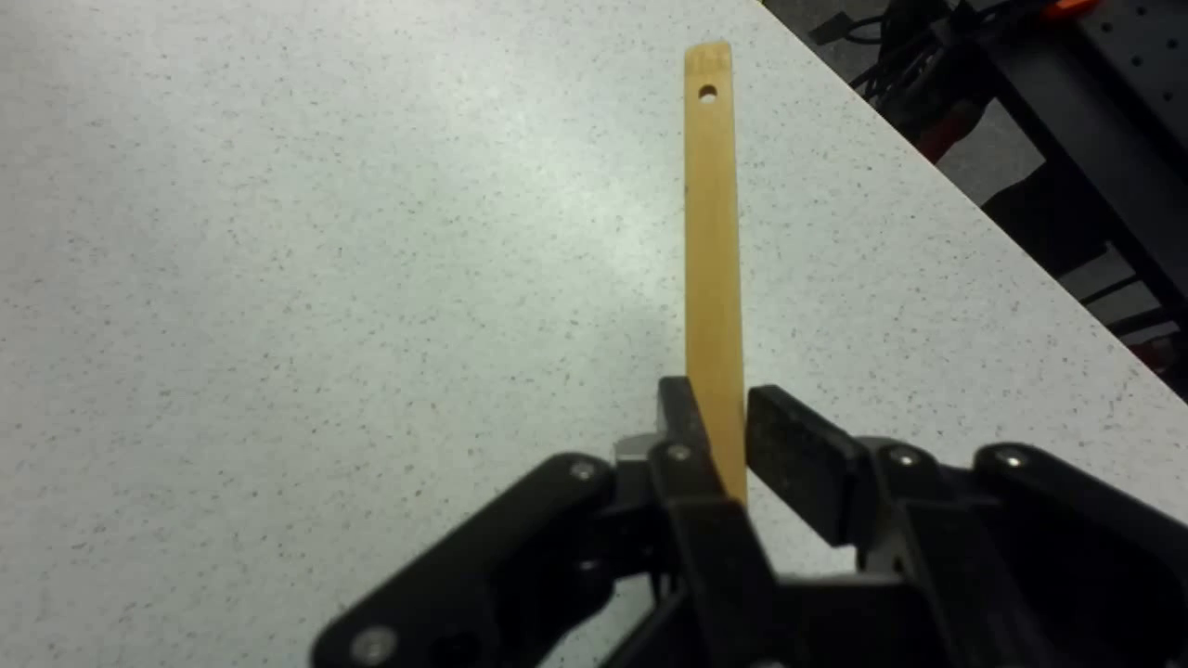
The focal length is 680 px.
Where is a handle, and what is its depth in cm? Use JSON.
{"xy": [713, 233], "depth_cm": 17.1}
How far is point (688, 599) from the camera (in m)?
0.084
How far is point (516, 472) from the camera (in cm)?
24.7
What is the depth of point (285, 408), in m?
0.254
